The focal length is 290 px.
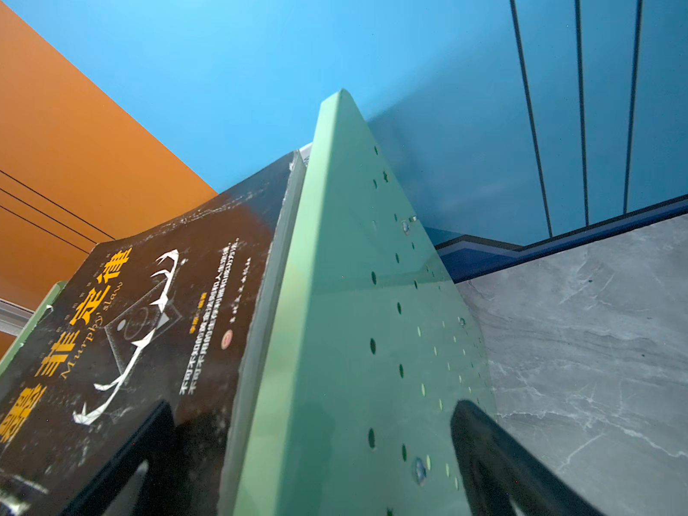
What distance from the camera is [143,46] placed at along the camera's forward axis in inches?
8.85

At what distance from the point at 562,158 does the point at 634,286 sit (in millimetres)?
159

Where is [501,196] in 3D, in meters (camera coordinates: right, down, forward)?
(0.180, -0.068, 0.361)

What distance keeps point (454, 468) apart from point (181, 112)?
34.4 cm

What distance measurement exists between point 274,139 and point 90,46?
0.17 m

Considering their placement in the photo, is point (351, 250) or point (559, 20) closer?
point (351, 250)

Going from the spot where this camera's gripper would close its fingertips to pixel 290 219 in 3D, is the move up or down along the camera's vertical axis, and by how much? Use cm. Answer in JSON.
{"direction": "up", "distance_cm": 6.4}

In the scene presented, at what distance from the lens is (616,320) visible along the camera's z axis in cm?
35.0

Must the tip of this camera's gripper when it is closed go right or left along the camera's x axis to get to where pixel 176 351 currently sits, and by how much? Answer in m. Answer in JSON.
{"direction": "left", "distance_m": 0.056}

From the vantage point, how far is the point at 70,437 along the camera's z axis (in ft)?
0.37

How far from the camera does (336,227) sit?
115 mm

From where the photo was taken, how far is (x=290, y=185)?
143 millimetres

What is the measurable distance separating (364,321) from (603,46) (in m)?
0.30

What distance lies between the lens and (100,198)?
34.5 cm

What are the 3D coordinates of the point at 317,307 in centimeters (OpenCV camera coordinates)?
(-0.9, 1.4, 9.1)

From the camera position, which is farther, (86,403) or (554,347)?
(554,347)

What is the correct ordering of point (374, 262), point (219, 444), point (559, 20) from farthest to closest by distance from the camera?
point (559, 20)
point (374, 262)
point (219, 444)

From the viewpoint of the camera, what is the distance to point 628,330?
13.46 inches

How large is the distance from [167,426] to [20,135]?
399 mm

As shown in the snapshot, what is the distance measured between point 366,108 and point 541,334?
1.052ft

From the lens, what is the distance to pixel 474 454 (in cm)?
8.7

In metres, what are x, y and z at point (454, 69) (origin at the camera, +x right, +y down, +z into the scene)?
(0.092, -0.151, 0.255)

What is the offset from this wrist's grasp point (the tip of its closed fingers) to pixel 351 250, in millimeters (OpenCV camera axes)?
(15, -51, 28)

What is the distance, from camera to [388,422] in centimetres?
11.5

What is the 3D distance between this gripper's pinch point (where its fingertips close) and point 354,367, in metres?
0.02

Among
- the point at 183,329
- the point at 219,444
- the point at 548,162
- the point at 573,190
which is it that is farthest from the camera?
the point at 573,190

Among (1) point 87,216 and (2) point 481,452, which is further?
(1) point 87,216
